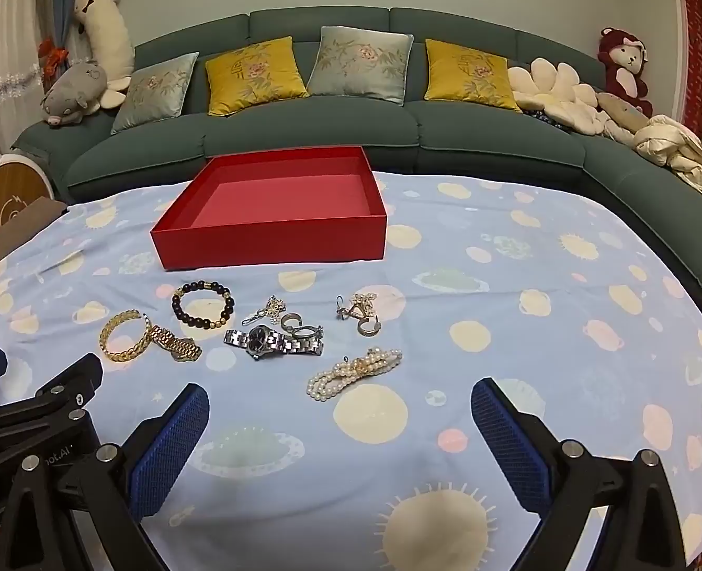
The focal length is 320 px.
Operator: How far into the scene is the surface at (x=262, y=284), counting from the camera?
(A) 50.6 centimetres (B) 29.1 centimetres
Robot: (B) 29.1 centimetres
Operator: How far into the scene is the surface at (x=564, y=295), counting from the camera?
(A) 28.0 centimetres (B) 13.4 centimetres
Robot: (A) 28.0 centimetres
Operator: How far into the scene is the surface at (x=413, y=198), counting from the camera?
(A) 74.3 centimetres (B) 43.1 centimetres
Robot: (B) 43.1 centimetres
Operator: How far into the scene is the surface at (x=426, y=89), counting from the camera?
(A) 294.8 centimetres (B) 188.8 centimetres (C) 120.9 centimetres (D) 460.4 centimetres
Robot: (C) 120.9 centimetres
